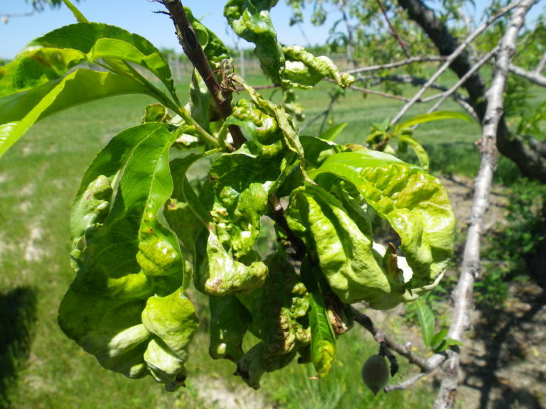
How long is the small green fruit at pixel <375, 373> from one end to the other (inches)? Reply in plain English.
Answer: The physical length of the small green fruit at pixel <375, 373> comes to roughly 0.9 inches.
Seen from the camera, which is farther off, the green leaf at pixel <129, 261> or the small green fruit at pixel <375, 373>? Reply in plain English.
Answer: Of the green leaf at pixel <129, 261> and the small green fruit at pixel <375, 373>, the more distant from the viewpoint is the small green fruit.
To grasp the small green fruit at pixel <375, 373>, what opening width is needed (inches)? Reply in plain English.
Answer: The span of the small green fruit at pixel <375, 373> from edge to edge is 0.6 inches.
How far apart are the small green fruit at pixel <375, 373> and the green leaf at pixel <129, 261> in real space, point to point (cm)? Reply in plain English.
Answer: The distance of the small green fruit at pixel <375, 373> from the green leaf at pixel <129, 261> is about 18.8 centimeters.
